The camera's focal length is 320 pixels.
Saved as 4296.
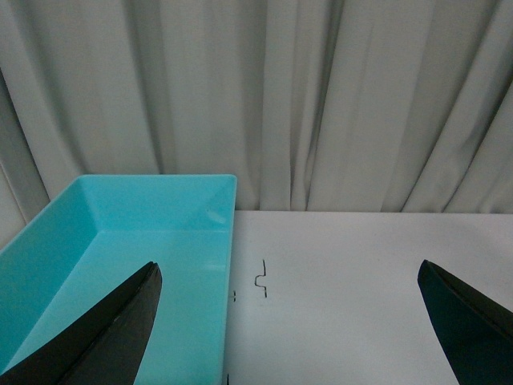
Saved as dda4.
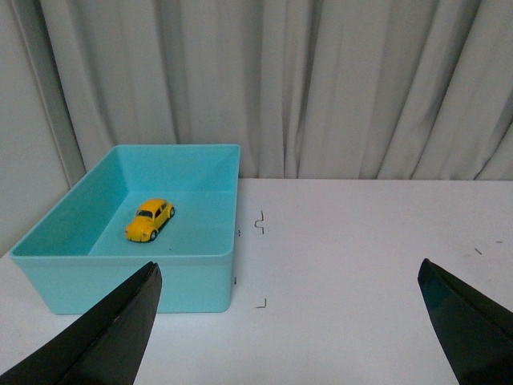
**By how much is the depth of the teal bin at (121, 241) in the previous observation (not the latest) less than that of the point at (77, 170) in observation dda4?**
4.3 inches

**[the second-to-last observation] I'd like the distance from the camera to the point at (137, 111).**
about 18.3 inches

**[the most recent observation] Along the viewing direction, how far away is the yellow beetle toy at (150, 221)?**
about 19.6 inches

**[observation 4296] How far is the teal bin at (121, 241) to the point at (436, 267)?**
about 19.2 inches

